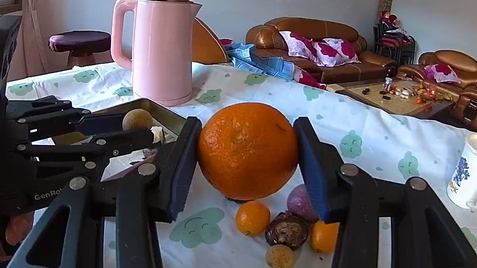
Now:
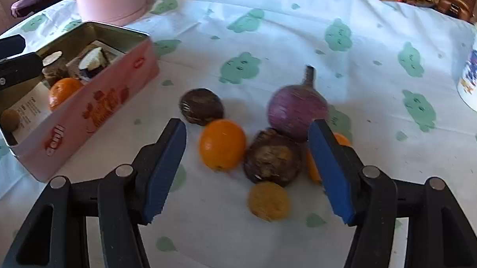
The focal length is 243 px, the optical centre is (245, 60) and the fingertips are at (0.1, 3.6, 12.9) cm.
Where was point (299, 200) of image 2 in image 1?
[302, 260]
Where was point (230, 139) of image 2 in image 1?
[259, 215]
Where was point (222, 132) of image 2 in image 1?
[254, 209]
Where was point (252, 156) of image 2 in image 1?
[273, 227]
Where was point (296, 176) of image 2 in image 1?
[302, 244]
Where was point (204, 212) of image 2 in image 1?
[232, 260]
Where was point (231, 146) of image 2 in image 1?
[259, 219]
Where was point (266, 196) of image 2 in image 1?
[279, 252]
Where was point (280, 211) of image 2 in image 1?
[288, 263]
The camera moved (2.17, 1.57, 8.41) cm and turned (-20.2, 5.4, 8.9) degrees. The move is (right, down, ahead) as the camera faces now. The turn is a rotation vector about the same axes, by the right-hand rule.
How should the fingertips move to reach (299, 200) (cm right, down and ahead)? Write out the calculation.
Same point in image 1: (302, 260)
Lens distortion: too large to triangulate
Estimated depth ≈ 14.9 cm
Right of the camera ≈ 3.9 cm
Down from the camera ≈ 10.1 cm
Offset = (right, down, depth) − fingertips = (3.9, 10.1, 14.9) − (0.1, 3.6, 12.9) = (3.8, 6.5, 2.0) cm
Between the fingers? no
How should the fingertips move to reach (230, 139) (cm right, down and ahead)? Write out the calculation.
Same point in image 1: (259, 215)
Lens distortion: too large to triangulate
Estimated depth ≈ 16.5 cm
Right of the camera ≈ -1.1 cm
Down from the camera ≈ 5.7 cm
Offset = (right, down, depth) − fingertips = (-1.1, 5.7, 16.5) − (0.1, 3.6, 12.9) = (-1.2, 2.1, 3.6) cm
Between the fingers? no
